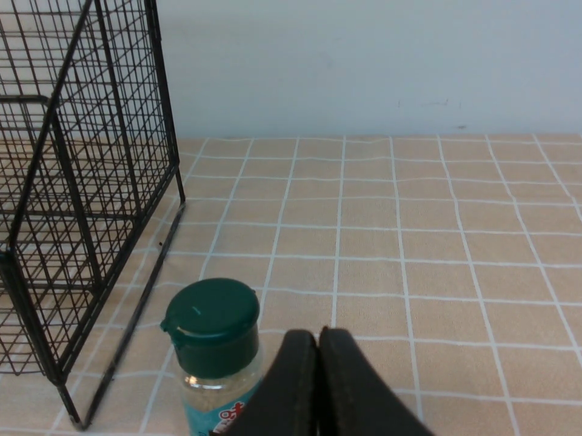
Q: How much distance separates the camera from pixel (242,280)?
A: Roughly 0.397 metres from the viewpoint.
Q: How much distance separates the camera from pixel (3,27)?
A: Roughly 0.544 metres from the viewpoint.
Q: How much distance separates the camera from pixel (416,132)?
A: Roughly 0.588 metres from the viewpoint.
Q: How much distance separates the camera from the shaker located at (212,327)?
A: Roughly 0.212 metres from the viewpoint.
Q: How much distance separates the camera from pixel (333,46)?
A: Roughly 0.540 metres from the viewpoint.
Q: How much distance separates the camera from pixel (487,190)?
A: Roughly 0.498 metres from the viewpoint.
